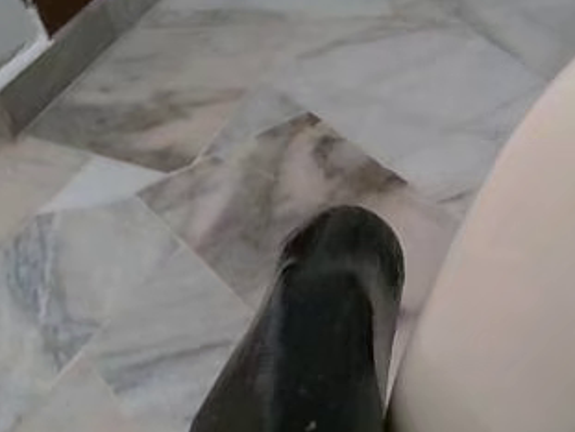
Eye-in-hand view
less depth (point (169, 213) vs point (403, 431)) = point (403, 431)
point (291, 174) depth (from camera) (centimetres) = 116
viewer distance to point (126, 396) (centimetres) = 94
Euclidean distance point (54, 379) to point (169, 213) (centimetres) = 29
